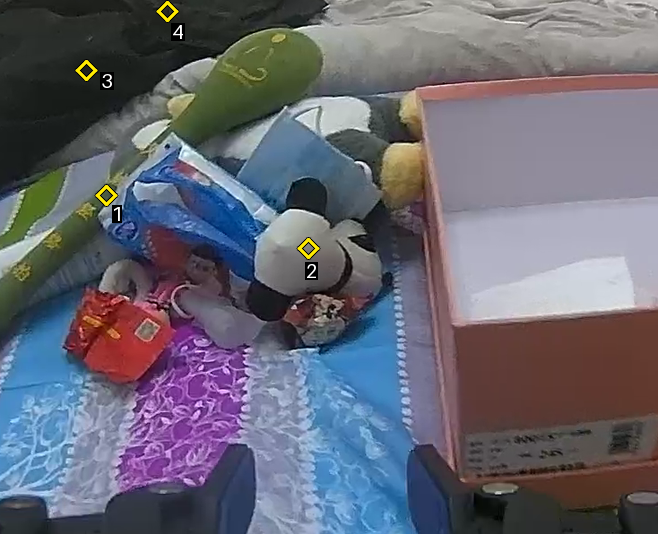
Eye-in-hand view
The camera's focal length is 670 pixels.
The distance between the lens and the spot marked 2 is 0.44 m.
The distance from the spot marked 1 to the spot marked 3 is 0.30 m.
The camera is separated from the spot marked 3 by 0.75 m.
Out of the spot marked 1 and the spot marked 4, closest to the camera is the spot marked 1.
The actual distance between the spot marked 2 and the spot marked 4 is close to 0.57 m.
